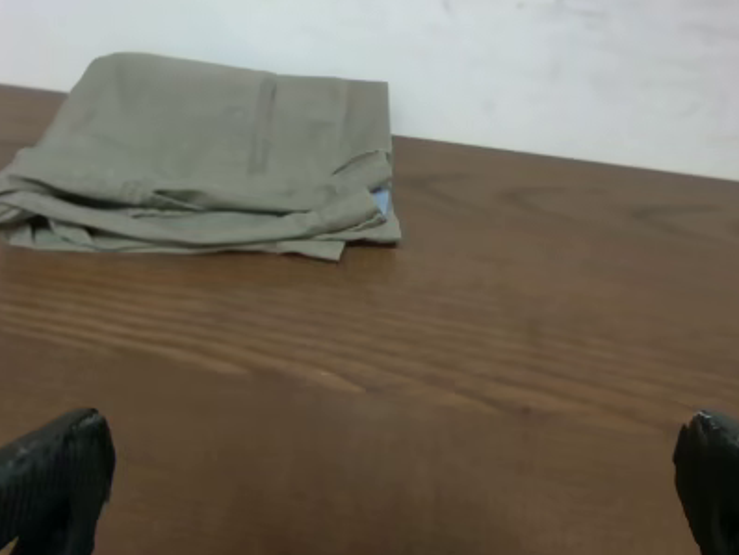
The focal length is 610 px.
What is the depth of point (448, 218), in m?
0.489
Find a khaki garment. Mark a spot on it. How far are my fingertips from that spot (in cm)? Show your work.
Where the fingertips would meet: pixel (393, 445), depth ≈ 9.5 cm
Khaki garment: pixel (195, 156), depth ≈ 48.3 cm
Forward = object depth − fingertip depth = 48.3 − 9.5 = 38.8 cm
Right of the fingertips ≈ -16.3 cm
Down from the fingertips ≈ -9.4 cm
Distance = √(forward² + right² + down²) = √(38.8² + (-16.3)² + (-9.4)²) = 43.1 cm
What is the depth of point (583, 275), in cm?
43.7
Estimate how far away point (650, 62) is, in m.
0.557
